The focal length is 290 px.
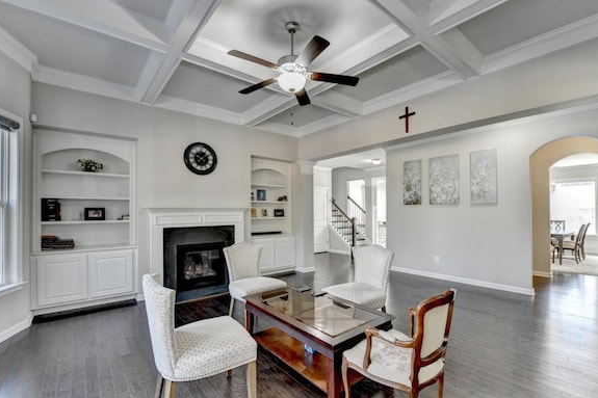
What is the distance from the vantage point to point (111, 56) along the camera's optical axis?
137 inches

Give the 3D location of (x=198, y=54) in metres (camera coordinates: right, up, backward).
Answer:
(-1.06, 1.52, -3.12)

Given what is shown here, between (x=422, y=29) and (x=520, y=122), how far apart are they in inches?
135

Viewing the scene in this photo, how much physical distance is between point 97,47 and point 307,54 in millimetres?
2433

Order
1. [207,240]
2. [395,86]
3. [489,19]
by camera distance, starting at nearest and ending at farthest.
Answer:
[489,19] < [395,86] < [207,240]

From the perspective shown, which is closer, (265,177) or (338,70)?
(338,70)

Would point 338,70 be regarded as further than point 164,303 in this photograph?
Yes

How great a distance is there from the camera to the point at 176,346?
6.12 ft

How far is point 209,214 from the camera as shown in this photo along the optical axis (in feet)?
16.6

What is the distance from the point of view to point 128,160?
180 inches

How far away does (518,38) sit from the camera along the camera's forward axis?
2958 mm

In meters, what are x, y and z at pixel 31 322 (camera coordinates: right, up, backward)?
(-3.27, -1.52, -3.59)

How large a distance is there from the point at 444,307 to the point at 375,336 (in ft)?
1.55

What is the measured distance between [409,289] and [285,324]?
3.29 meters

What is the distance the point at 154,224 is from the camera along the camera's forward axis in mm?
4523

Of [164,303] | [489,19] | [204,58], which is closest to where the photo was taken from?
[164,303]

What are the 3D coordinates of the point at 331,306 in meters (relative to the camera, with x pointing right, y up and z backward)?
(0.32, -1.07, -2.87)

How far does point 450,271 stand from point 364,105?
11.8 ft

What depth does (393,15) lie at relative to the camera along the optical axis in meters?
2.40

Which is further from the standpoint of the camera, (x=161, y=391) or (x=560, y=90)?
(x=560, y=90)

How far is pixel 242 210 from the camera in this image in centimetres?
548

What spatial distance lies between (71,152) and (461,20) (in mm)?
5139

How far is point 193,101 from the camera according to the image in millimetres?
4852
